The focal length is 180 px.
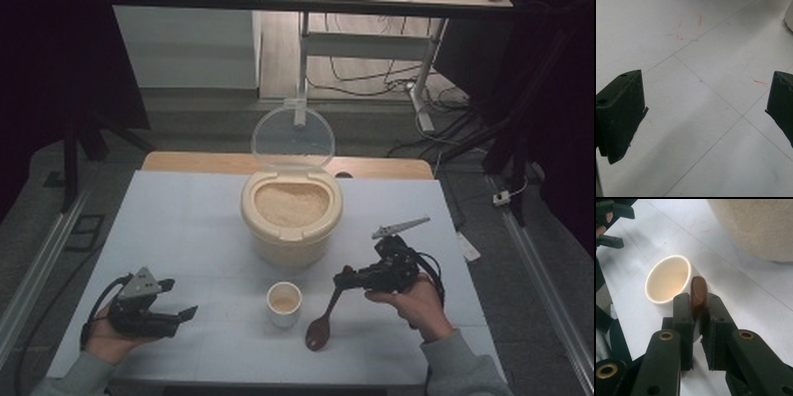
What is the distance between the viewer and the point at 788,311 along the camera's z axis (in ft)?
0.632

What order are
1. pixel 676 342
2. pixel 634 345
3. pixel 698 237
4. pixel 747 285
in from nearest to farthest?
pixel 676 342 < pixel 747 285 < pixel 634 345 < pixel 698 237

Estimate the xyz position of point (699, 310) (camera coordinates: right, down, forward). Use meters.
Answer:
(0.002, 0.006, 0.089)

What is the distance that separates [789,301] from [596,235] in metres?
0.357

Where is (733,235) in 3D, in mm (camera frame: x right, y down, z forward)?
(42, -67, 198)

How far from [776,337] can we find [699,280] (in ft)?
0.432

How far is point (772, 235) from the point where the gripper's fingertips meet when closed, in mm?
103

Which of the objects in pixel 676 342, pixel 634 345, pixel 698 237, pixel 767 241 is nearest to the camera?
pixel 676 342

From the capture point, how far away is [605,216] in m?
0.337

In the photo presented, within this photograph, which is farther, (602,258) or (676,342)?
(602,258)

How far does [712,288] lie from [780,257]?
0.091m

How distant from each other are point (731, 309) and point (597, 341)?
0.328 m

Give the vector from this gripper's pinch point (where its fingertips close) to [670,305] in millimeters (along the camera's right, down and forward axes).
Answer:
(-25, 2, 74)

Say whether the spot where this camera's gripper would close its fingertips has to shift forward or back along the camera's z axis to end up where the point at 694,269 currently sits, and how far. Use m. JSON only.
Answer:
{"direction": "forward", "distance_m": 0.085}

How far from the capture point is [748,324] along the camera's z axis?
0.206 metres

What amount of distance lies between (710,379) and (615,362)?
16.4 cm

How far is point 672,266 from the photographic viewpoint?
222 mm

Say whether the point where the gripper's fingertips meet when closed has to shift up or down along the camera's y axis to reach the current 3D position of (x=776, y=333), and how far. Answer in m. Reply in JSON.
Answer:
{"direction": "down", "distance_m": 0.031}

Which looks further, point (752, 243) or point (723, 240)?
point (723, 240)

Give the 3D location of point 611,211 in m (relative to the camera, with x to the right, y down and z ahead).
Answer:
(-0.158, -0.165, 0.328)

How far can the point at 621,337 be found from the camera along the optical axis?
1.210 feet

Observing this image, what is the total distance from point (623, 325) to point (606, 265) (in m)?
0.191

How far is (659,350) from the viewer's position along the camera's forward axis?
0.204 feet

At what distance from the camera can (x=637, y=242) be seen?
0.393m

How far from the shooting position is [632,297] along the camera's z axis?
31.9 cm

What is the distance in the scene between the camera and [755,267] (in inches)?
9.07

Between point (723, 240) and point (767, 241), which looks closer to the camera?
point (767, 241)
